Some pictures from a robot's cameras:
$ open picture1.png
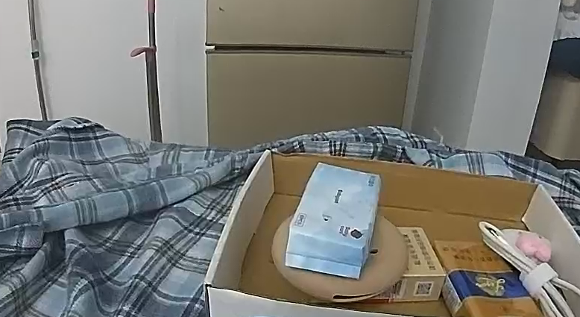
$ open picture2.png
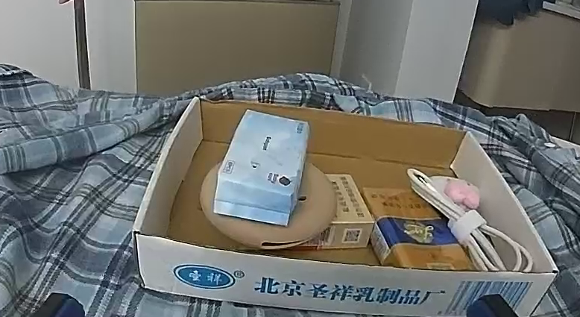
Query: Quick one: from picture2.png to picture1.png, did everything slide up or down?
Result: down
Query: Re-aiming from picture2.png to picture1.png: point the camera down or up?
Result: up
